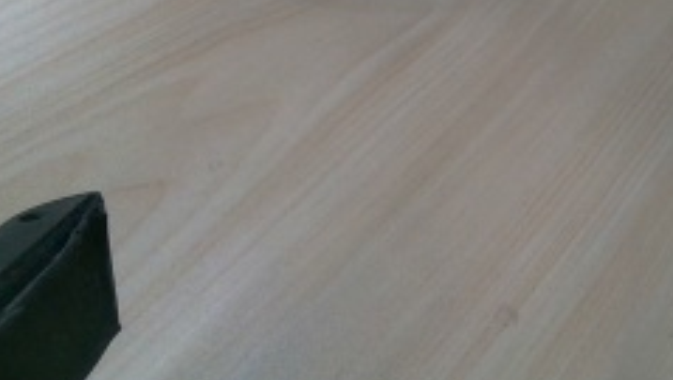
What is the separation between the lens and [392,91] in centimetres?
19.2

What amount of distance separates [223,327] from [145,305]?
0.019 m

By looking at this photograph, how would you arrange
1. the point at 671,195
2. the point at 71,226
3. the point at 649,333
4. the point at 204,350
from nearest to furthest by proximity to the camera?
the point at 71,226 < the point at 204,350 < the point at 649,333 < the point at 671,195

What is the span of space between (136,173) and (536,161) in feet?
0.383

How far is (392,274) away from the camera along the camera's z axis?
15.8 cm

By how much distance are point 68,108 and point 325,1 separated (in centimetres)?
9.2

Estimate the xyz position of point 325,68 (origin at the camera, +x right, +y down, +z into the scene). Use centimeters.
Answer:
(-0.4, -3.8, 19.2)

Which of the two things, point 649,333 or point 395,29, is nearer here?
point 649,333

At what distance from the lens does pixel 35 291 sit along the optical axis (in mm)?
70

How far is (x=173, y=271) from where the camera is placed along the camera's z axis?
149mm

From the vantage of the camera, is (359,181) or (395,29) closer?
(359,181)

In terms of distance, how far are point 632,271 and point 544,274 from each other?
27 mm

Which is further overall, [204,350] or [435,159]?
[435,159]

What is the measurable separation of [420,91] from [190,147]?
0.244 feet

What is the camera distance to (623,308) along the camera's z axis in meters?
0.164

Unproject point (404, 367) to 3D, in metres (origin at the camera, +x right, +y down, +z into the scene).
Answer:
(0.016, 0.042, 0.146)

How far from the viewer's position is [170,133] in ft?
0.558

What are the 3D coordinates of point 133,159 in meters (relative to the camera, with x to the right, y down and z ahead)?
(-0.054, -0.008, 0.164)

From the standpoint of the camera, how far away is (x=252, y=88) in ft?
0.602

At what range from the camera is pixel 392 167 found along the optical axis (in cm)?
17.6

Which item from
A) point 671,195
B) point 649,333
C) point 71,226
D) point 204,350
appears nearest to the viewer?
point 71,226

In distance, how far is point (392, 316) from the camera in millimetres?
152

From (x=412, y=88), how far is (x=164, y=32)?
0.262 feet
